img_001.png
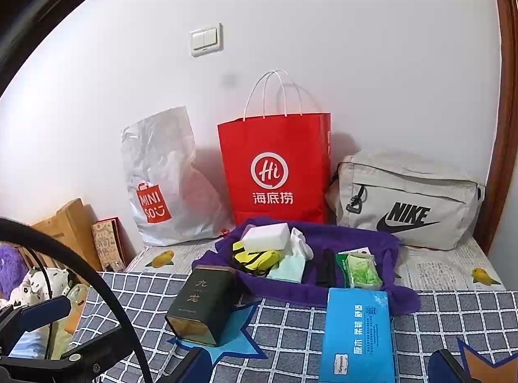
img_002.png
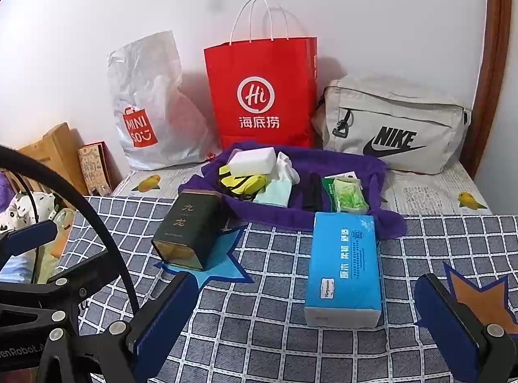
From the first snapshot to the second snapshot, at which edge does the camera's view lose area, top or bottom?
top
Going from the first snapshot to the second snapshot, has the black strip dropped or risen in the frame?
risen
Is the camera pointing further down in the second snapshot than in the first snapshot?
yes
